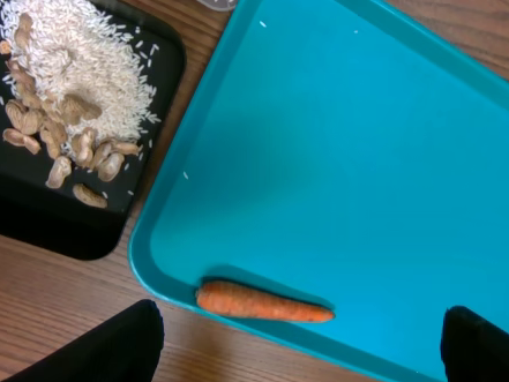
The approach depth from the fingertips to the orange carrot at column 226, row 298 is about 18 centimeters.
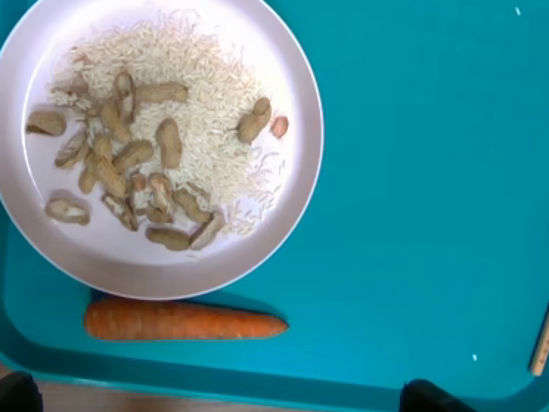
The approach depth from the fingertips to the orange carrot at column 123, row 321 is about 16 centimeters.
